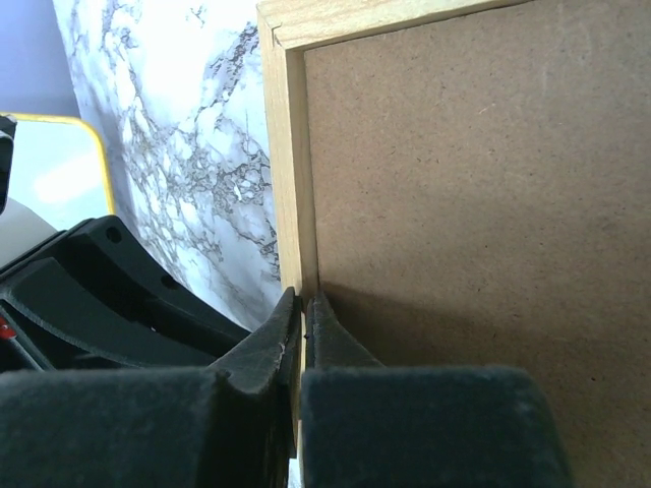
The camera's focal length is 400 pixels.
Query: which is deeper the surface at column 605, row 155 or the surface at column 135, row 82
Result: the surface at column 135, row 82
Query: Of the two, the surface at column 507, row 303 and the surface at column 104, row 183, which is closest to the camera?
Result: the surface at column 507, row 303
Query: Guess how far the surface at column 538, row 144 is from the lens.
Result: 7.6 centimeters
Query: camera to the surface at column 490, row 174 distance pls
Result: 8.6 centimeters
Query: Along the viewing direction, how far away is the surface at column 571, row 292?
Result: 8.0 centimeters
